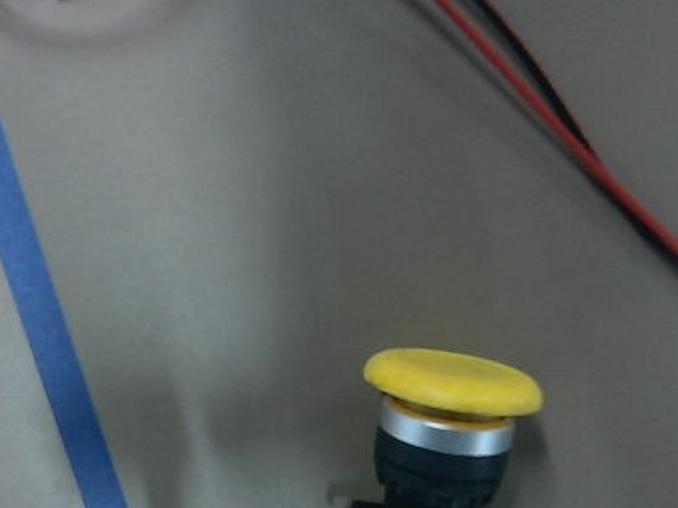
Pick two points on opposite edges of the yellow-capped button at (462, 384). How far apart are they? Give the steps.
Real size ≈ 3.8 cm
Edge pixels: (365, 365), (541, 400)
Size in pixels = √((541 − 365)² + (400 − 365)²) = 179 px
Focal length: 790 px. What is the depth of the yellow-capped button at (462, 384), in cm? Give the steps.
Distance from the camera = focal length × real size ÷ size in pixels = 790 × 3.8 ÷ 179 = 16.8 cm
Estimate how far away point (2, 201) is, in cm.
18.6
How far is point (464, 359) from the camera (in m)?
0.18
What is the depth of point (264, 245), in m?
0.19
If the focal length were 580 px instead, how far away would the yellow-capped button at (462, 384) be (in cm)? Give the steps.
Distance from the camera = focal length × real size ÷ size in pixels = 580 × 3.8 ÷ 179 = 12.3 cm
